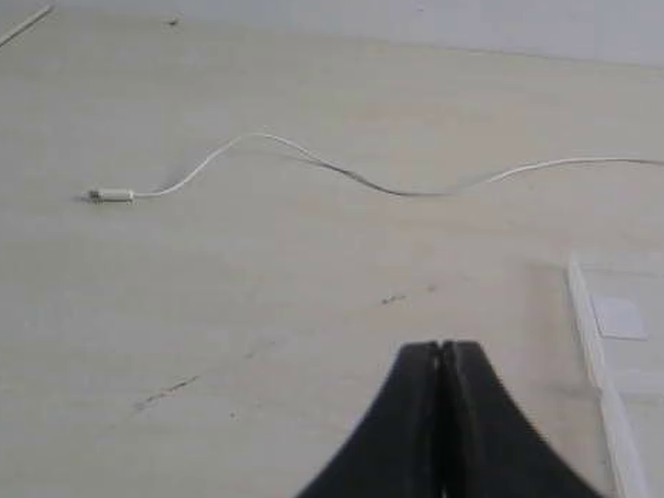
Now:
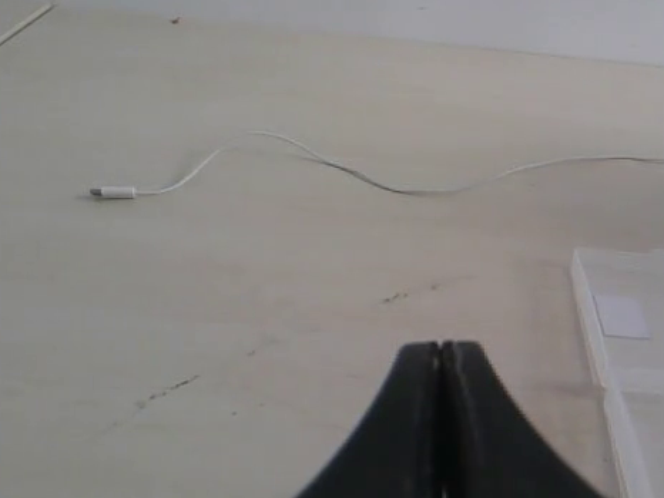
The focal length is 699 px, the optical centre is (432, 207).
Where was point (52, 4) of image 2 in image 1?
[50, 7]
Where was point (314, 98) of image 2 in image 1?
[312, 100]
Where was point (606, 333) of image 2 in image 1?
[603, 335]
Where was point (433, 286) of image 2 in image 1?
[431, 288]
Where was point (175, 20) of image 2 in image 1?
[173, 22]
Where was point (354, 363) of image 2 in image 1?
[351, 365]
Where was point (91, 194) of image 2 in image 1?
[89, 196]
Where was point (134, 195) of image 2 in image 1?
[132, 198]
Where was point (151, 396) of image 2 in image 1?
[149, 398]
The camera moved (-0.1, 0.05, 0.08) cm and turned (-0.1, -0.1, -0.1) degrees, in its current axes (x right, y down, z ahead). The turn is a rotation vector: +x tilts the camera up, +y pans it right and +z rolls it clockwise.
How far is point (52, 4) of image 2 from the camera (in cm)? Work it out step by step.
Match in image 1: (50, 7)
Lens distortion: small
With the camera's turn undone = (50, 7) rotated by (0.1, 0.1, 0.1) degrees = (52, 5)
Shift in y = 5 - 4 = 1 px, too small to triangulate
Depth ~ 68.6 cm
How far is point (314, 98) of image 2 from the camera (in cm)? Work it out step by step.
Match in image 1: (312, 100)
Lens distortion: small
With the camera's turn undone = (312, 100) rotated by (0.1, 0.1, 0.1) degrees = (313, 99)
Shift in x = 313 - 314 = -1 px, too small to triangulate
Depth ~ 57.8 cm
